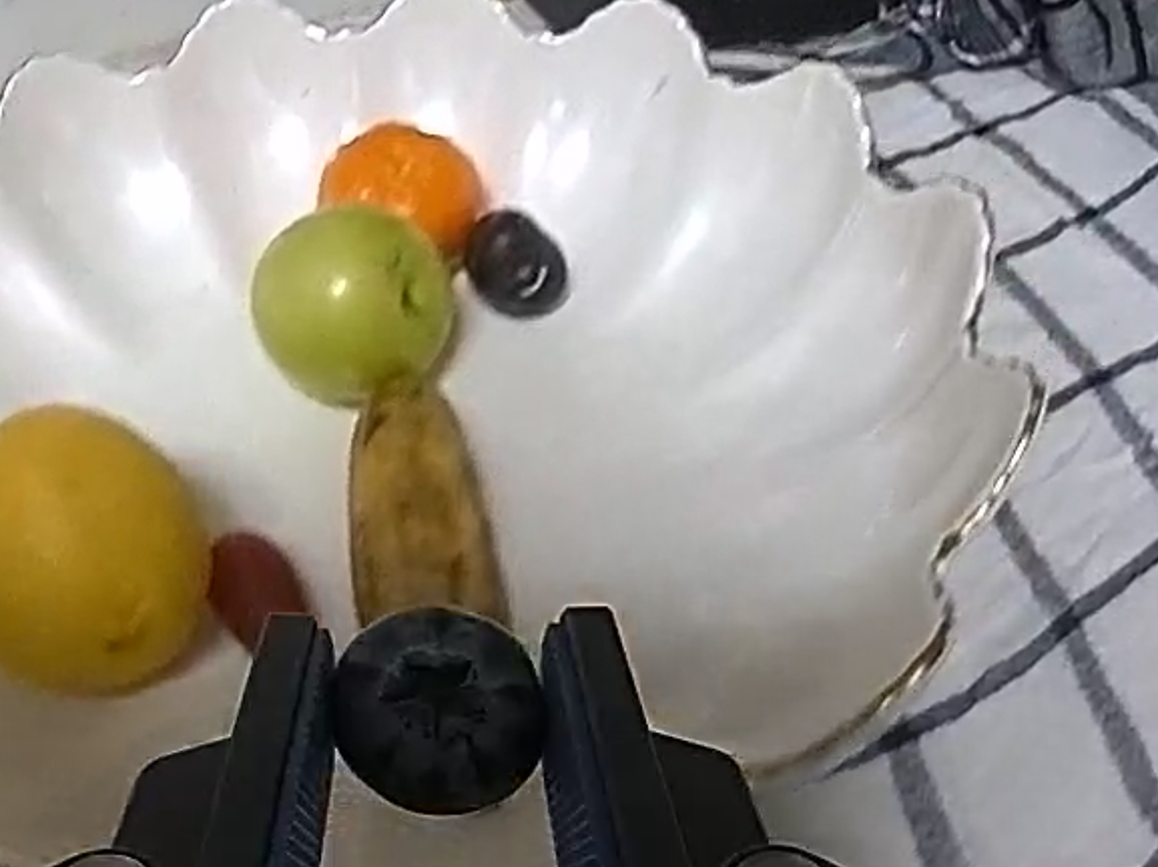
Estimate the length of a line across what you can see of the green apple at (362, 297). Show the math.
Physical size ≈ 4.8 cm
Edges: (262, 339), (445, 263)
Apparent size = √((445 - 262)² + (339 - 263)²) = 198 px
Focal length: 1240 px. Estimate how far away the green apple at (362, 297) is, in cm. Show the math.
Depth = focal length × physical size / apparent size = 1240 × 4.8 / 198 = 30.1 cm
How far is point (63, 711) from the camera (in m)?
0.238
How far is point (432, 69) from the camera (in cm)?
36.2
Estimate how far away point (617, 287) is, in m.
0.336
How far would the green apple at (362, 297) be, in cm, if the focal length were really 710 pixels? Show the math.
Depth = focal length × physical size / apparent size = 710 × 4.8 / 198 = 17.2 cm
